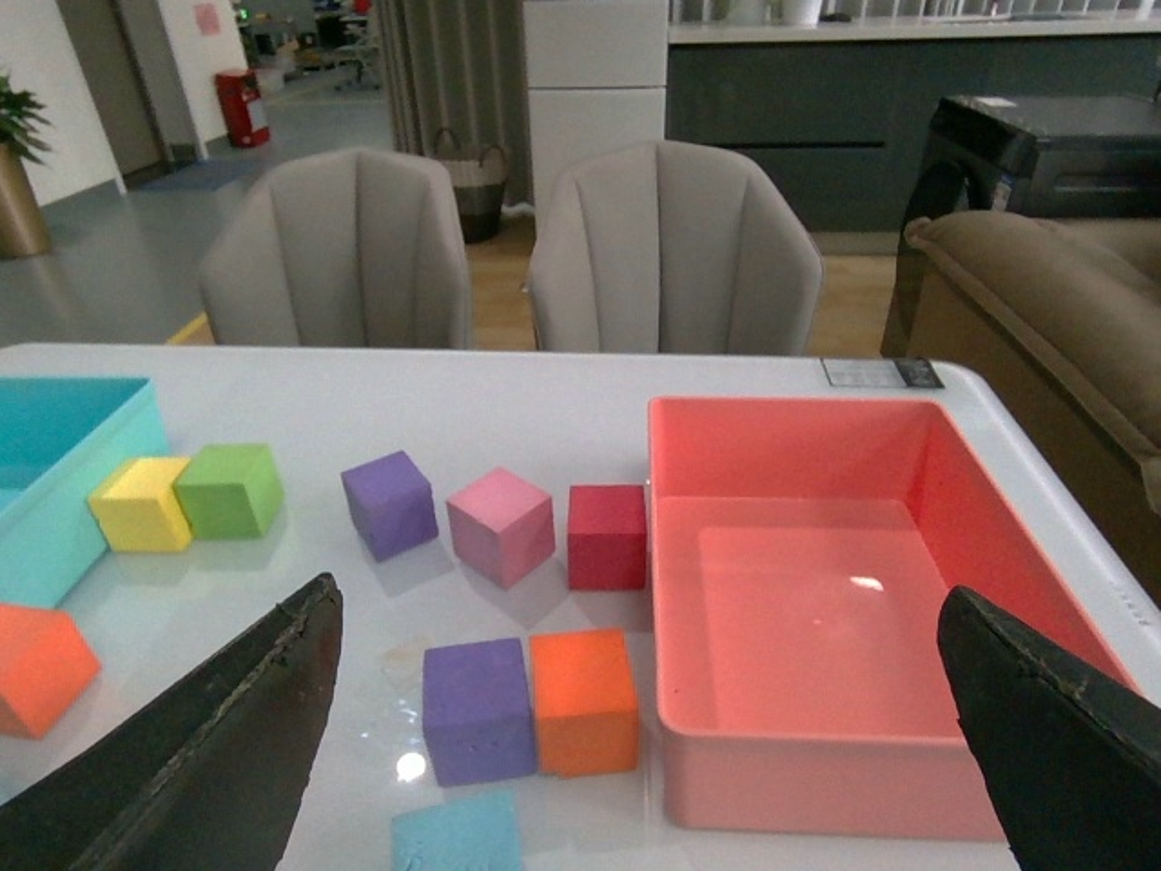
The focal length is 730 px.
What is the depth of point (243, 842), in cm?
7.7
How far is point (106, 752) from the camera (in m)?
0.067
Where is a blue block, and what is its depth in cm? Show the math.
Location: (465, 833)
Opposite edges: (392, 831), (517, 831)
Size in the image = 517 − 392 = 125 px
Real size ≈ 6.2 cm
Depth = focal length × real size / size in the image = 730 × 6.2 / 125 = 36.2 cm
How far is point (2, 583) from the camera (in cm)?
50.5
